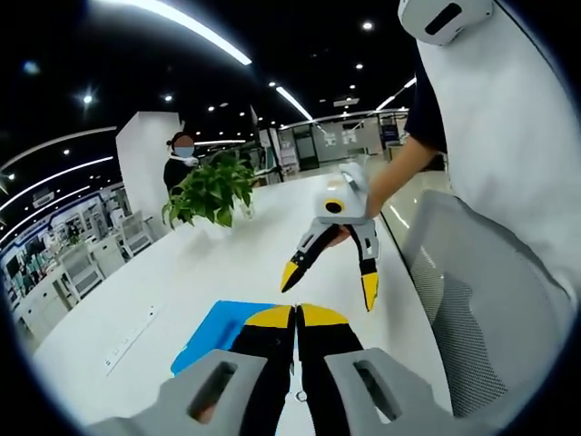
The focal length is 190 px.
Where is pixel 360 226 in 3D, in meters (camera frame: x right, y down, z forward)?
(0.097, 0.012, 0.270)

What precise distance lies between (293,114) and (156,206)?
449.5cm

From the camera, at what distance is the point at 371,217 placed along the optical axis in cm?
30.4

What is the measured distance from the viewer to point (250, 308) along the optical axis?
0.287 m

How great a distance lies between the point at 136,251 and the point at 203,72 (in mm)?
2999

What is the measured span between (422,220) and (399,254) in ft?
0.323

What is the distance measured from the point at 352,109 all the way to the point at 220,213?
5.799 metres

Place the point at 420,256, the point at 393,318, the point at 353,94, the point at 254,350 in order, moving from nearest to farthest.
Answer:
the point at 254,350
the point at 393,318
the point at 420,256
the point at 353,94

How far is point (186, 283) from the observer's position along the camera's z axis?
46.6 cm

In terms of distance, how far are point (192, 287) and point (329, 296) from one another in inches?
14.22

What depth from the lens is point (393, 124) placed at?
187.24 inches

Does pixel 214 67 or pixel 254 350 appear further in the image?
pixel 214 67

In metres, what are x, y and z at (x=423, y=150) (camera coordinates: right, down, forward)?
(0.242, -0.128, 0.284)

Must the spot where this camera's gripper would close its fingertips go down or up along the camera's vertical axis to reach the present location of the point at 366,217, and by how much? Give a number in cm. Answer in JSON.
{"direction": "up", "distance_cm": 6.0}

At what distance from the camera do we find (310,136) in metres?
5.215

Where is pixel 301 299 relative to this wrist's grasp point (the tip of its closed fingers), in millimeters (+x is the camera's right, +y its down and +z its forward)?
(10, 96, 230)

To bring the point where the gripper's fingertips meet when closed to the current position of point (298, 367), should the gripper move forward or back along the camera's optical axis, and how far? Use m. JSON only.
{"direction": "forward", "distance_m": 0.090}

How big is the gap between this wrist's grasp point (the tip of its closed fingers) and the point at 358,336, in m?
0.190

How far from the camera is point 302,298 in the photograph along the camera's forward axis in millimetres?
349

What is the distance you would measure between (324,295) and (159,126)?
3.797 meters

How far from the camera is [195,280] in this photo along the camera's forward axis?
480mm

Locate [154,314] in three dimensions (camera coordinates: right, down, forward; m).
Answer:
(-0.351, 0.241, 0.340)

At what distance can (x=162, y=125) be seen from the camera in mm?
2602

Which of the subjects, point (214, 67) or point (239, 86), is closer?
point (214, 67)

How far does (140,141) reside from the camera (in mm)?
2191

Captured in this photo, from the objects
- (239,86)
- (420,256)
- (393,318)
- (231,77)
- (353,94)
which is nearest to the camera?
(393,318)

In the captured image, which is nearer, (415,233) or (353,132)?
(415,233)
